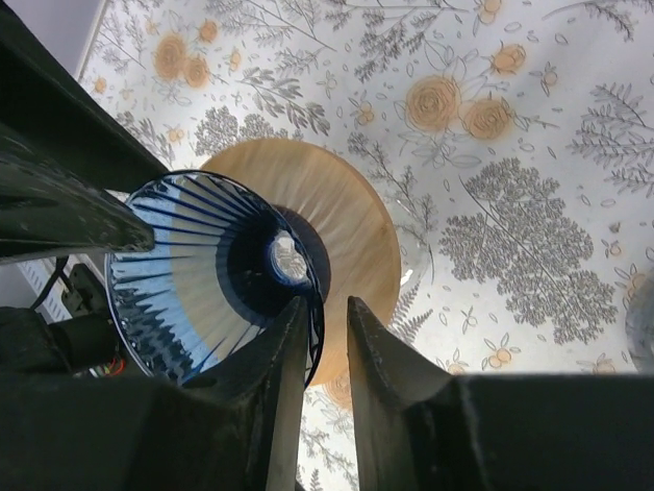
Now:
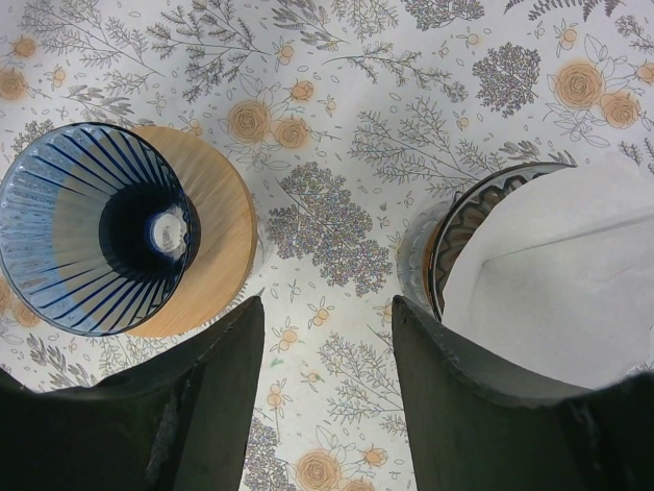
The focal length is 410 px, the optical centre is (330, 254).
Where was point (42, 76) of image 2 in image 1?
[221, 60]
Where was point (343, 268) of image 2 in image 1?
[539, 303]
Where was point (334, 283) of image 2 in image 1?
[524, 319]
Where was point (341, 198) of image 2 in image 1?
[548, 210]
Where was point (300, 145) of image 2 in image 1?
[498, 135]
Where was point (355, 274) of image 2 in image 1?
[556, 314]
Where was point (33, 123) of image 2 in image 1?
[212, 110]
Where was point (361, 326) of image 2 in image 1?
hidden
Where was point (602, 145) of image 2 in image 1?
out of view
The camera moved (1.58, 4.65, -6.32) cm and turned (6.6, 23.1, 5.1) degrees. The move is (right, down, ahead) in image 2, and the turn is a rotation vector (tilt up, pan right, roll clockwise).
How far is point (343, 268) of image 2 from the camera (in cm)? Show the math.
In image 1: (539, 303)
Lens distortion: small
Corrected for the turn = (539, 303) rotated by (-6.6, -23.1, -5.1) degrees = (365, 334)
Shift in y = 334 - 268 = 66 px
Pixels from centre = 334 - 254 = 80 px
Depth = (focal length * move down - pixels from centre * move ahead) / shift = (410 * 4.65 - 80 * (-6.32)) / 66 = (1906.5 - (-505.6)) / 66 = 2412.1 / 66 = 36.5 cm
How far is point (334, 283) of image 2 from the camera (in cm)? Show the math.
In image 1: (524, 319)
Lens distortion: small
Corrected for the turn = (524, 319) rotated by (-6.6, -23.1, -5.1) degrees = (354, 351)
Shift in y = 351 - 283 = 68 px
Pixels from centre = 351 - 254 = 97 px
Depth = (focal length * move down - pixels from centre * move ahead) / shift = (410 * 4.65 - 97 * (-6.32)) / 68 = (1906.5 - (-613.04)) / 68 = 2519.54 / 68 = 37.1 cm
